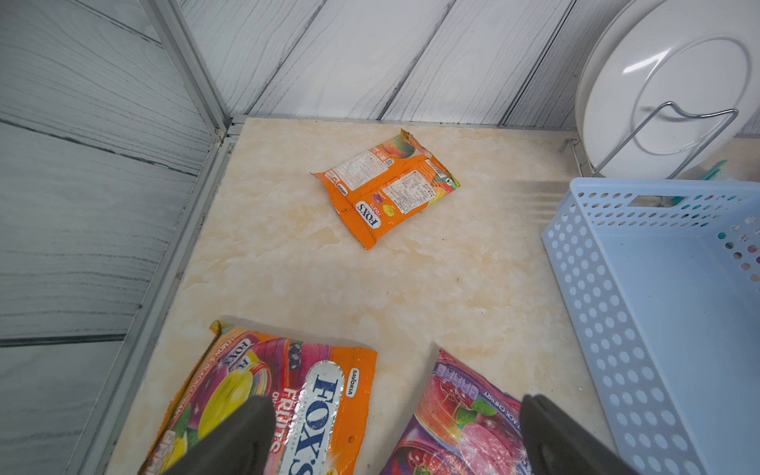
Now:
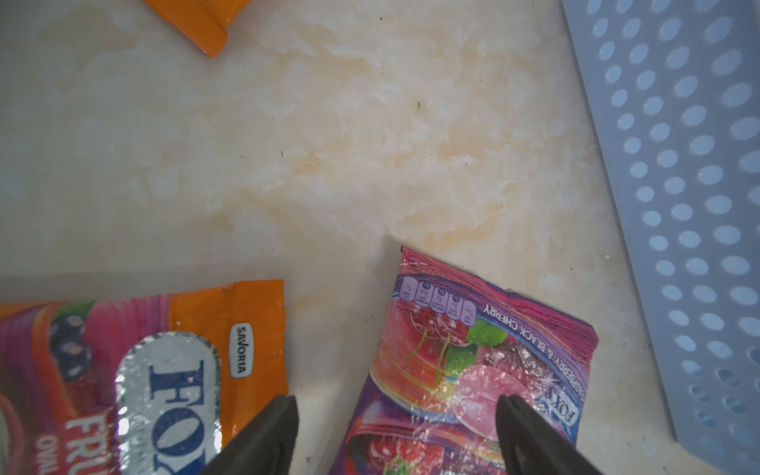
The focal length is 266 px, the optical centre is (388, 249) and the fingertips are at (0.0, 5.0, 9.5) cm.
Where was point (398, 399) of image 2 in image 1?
[428, 429]
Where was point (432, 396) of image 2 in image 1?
[447, 433]
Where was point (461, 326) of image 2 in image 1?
[468, 398]
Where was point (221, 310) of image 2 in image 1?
[350, 359]
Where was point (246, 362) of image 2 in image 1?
[353, 389]
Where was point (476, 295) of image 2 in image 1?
[480, 384]
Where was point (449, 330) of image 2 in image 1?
[460, 398]
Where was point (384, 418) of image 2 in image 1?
[418, 439]
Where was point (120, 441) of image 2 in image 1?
[296, 407]
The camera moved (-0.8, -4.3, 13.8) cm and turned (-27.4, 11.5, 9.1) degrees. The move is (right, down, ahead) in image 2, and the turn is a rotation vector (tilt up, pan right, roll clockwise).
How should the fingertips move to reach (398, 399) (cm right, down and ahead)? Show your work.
Same point in image 1: (428, 429)
Lens distortion: small
With the camera's turn undone = (428, 429) rotated by (27.4, -11.5, -9.1) degrees = (385, 276)
Parallax in y = 276 - 399 = -123 px
Pixels from centre = 276 - 249 = 27 px
Depth = (focal length · move down - pixels from centre · move ahead) / parallax = (266 · (-4.3) - 27 · 13.8) / (-123) = (-1143.8 - 372.6) / (-123) = -1516.4 / (-123) = 12.3 cm
Right of the camera ≈ 0.5 cm
Down from the camera ≈ 6.5 cm
Offset = (right, down, depth) - fingertips = (0.5, 6.5, 12.3) - (0.0, 5.0, 9.5) = (0.5, 1.5, 2.8) cm
Between the fingers? no
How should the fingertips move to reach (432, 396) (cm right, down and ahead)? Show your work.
Same point in image 1: (447, 433)
Lens distortion: small
With the camera's turn undone = (447, 433) rotated by (27.4, -11.5, -9.1) degrees = (401, 276)
Parallax in y = 276 - 396 = -120 px
Pixels from centre = 276 - 249 = 27 px
Depth = (focal length · move down - pixels from centre · move ahead) / parallax = (266 · (-4.3) - 27 · 13.8) / (-120) = (-1143.8 - 372.6) / (-120) = -1516.4 / (-120) = 12.6 cm
Right of the camera ≈ 2.1 cm
Down from the camera ≈ 6.5 cm
Offset = (right, down, depth) - fingertips = (2.1, 6.5, 12.6) - (0.0, 5.0, 9.5) = (2.1, 1.5, 3.1) cm
Between the fingers? no
